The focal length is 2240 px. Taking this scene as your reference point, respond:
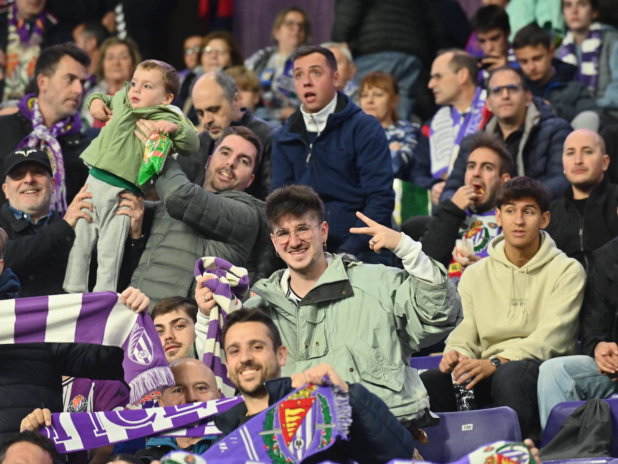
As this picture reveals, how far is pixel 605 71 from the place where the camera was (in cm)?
1894

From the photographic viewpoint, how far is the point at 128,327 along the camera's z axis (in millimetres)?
10496

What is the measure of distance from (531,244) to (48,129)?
12.5 feet

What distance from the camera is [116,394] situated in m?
11.4

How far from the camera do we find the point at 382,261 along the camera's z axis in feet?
43.8

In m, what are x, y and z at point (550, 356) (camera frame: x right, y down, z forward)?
(1.28, 0.66, 11.86)

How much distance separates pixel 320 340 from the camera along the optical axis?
9820 mm

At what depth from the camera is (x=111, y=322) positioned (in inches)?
414

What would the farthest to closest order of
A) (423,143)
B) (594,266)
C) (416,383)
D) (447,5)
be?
(447,5)
(423,143)
(594,266)
(416,383)

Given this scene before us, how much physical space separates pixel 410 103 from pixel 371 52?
101 centimetres

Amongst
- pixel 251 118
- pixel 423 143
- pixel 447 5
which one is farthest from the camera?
pixel 447 5

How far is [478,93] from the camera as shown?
686 inches

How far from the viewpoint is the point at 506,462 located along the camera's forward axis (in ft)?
26.8

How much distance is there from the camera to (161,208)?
12629 mm

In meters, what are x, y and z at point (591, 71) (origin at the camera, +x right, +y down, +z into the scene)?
(2.39, -1.36, 18.99)

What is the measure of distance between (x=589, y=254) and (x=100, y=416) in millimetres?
4543

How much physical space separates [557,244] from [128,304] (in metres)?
4.37

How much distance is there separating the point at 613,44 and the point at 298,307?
9.59m

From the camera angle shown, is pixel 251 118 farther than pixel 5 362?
Yes

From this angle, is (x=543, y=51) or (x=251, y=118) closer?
(x=251, y=118)

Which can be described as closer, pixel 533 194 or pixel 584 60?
pixel 533 194

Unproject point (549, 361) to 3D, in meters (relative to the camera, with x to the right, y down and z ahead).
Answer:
(1.23, 0.66, 11.42)

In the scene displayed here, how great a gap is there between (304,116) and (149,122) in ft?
7.32
